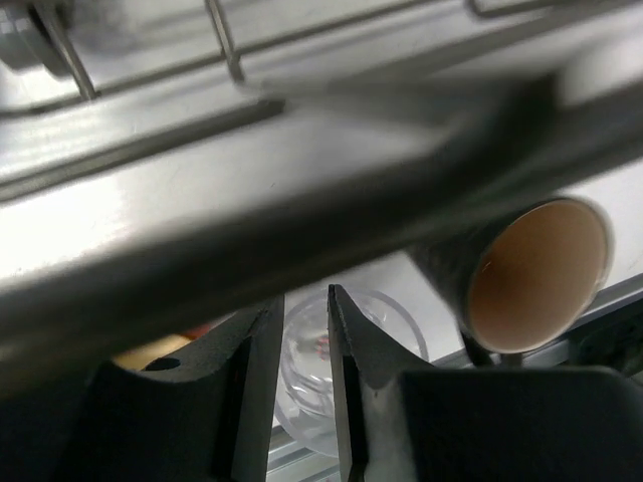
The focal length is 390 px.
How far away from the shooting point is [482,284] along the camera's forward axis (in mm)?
201

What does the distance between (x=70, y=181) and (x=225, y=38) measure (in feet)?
0.286

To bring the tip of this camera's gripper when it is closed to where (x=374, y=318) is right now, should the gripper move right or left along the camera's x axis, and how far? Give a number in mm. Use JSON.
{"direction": "right", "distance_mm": 38}

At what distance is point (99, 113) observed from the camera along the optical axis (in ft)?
0.514

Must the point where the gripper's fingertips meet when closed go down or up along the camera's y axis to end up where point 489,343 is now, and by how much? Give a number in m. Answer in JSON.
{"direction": "down", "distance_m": 0.024}

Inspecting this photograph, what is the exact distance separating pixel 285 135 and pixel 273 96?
0.017m

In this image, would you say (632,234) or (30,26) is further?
(632,234)

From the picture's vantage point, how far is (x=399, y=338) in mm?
248

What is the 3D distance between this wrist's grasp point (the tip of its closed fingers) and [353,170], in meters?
0.076

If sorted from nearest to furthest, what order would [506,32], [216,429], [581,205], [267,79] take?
[216,429]
[581,205]
[267,79]
[506,32]

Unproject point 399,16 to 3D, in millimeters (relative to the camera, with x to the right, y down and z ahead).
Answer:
(36, -103, 177)

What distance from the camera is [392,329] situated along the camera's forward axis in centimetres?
24.4

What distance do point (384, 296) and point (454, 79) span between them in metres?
0.123

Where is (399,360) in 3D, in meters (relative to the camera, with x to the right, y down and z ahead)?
(0.016, 0.023, 0.078)

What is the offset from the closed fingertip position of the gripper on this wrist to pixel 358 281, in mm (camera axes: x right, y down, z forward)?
(27, 4, 74)

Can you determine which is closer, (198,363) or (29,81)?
(198,363)

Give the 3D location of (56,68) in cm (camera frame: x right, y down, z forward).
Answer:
(-8.1, -5.4, 12.0)

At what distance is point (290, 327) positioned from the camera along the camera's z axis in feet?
0.729

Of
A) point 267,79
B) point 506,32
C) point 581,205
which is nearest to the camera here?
point 581,205

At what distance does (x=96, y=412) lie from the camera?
1.45 inches

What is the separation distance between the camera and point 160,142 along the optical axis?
0.549 ft

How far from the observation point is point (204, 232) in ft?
0.612

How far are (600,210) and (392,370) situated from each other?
258 millimetres

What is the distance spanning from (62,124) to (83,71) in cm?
2.2

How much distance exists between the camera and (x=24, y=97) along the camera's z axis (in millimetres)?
147

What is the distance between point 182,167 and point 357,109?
0.279 ft

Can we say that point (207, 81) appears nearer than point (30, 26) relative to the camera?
No
